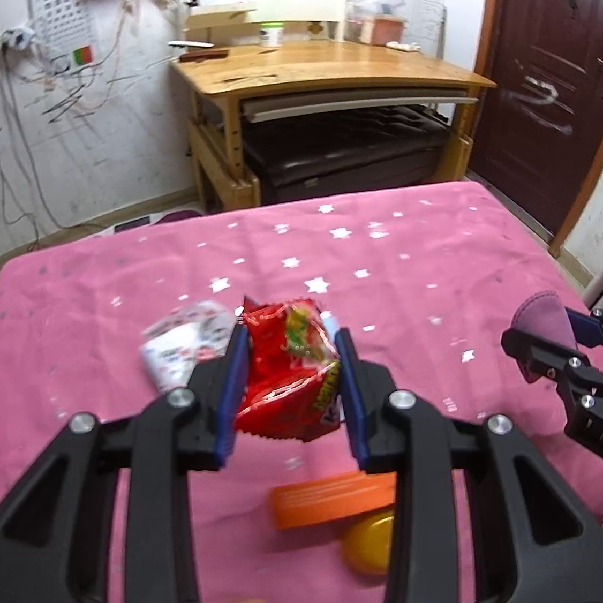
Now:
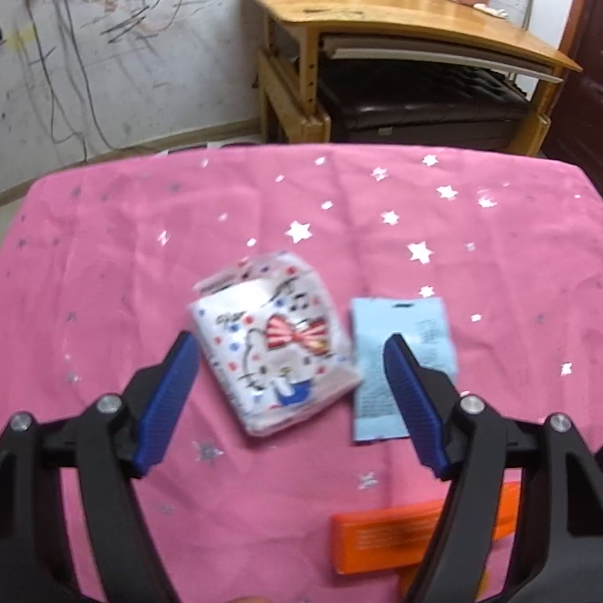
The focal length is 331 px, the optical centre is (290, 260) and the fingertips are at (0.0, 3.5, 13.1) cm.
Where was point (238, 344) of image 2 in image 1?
[177, 370]
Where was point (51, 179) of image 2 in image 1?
[19, 261]
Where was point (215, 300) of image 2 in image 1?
[158, 341]
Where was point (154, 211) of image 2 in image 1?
[107, 281]
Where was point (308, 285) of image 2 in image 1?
[224, 321]
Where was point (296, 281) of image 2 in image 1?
[215, 320]
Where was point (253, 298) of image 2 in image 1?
[186, 336]
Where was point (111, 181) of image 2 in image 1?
[70, 260]
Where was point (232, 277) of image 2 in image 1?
[168, 323]
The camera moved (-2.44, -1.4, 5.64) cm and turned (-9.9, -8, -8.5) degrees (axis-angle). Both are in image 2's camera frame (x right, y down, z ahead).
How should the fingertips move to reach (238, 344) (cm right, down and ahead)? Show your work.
Match in image 1: (177, 370)
Lens distortion: too large to triangulate
Depth by eye ~ 14.7 cm
Right of the camera = (x - centre x) * depth / focal length = (238 - 290) * 14.7 / 331 = -2.3 cm
Down from the camera = (y - centre y) * depth / focal length = (344 - 260) * 14.7 / 331 = 3.7 cm
From the fingertips = (right, down, depth) - fingertips = (-2.3, 3.7, 14.7) - (0.0, 3.5, 13.1) = (-2.3, 0.2, 1.6) cm
Between the fingers? no
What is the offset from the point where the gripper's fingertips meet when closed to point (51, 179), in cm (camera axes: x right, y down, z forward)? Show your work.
Match in image 1: (19, 261)
Lens distortion: too large to triangulate
Depth by eye ~ 24.0 cm
Right of the camera ~ -22.0 cm
Down from the camera ~ -7.4 cm
From the fingertips = (right, down, depth) - fingertips = (-22.0, -7.4, 24.0) - (0.0, 3.5, 13.1) = (-22.0, -10.9, 10.9) cm
Between the fingers? no
